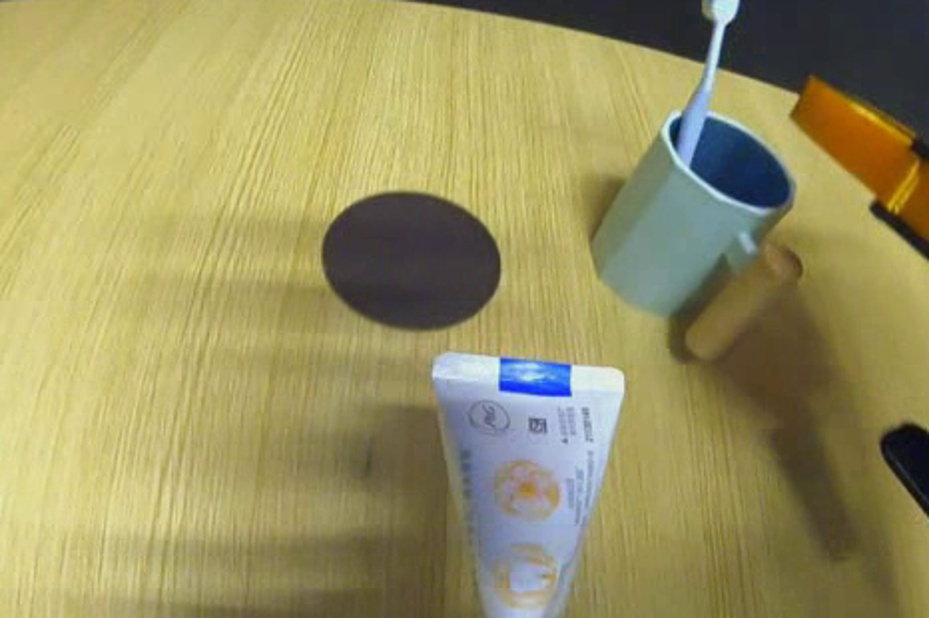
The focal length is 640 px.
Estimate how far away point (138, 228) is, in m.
0.301
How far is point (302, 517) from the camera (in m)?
0.249
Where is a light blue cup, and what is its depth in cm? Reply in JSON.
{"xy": [692, 216], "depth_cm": 28.9}
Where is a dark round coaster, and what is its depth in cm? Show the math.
Position in the image: (407, 246)
Opposite edges: (323, 260), (499, 260)
Apparent size = 499 − 323 = 176 px
Actual size ≈ 9.4 cm
Distance from the camera = focal length × actual size / apparent size = 640 × 9.4 / 176 = 34.2 cm
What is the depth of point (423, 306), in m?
0.316
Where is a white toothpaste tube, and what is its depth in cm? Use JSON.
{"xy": [541, 475], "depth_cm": 12.7}
